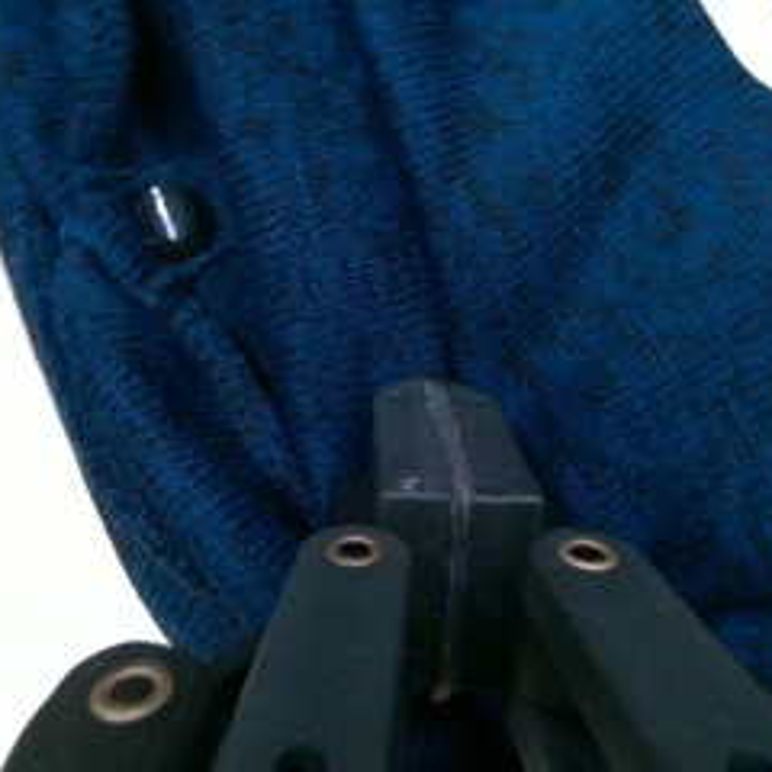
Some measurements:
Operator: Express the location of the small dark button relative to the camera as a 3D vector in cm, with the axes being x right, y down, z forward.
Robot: (-3.2, -2.9, 11.9)
